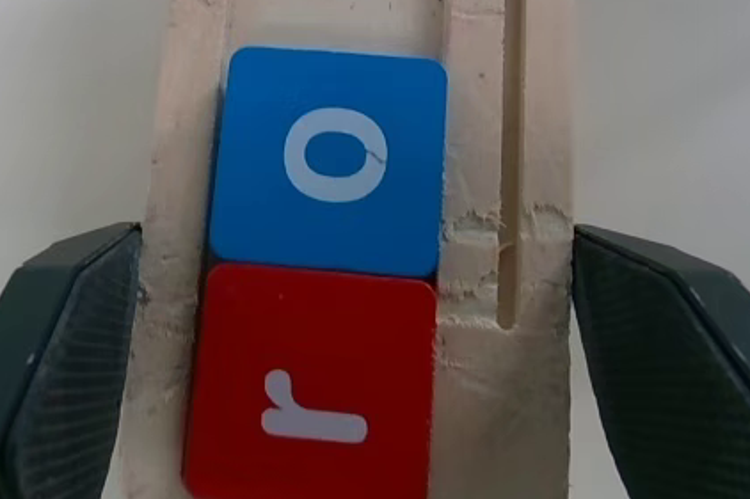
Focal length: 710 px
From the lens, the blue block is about 9.9 centimeters away.
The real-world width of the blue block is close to 3.1 centimeters.
